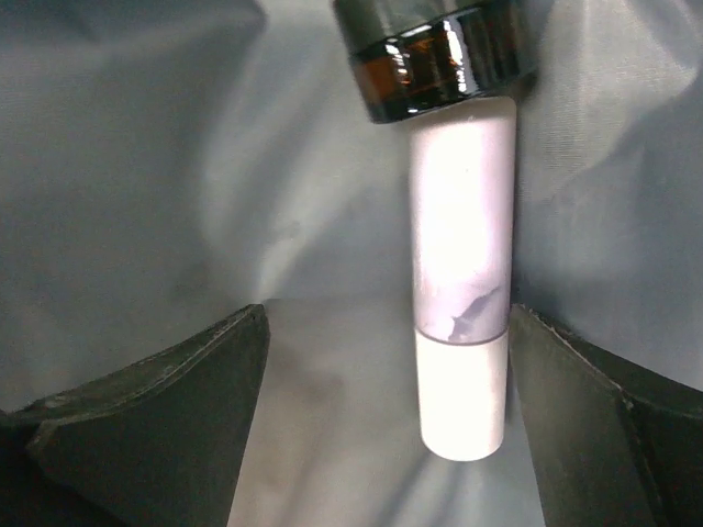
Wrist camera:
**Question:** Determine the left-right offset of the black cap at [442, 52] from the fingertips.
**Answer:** My estimate is 18 mm to the right.

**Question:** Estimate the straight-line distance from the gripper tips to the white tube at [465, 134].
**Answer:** About 63 mm.

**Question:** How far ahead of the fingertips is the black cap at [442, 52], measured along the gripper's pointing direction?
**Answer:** Around 19 mm forward.

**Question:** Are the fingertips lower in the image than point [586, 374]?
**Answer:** No.

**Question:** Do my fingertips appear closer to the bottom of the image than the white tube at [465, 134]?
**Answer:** Yes.

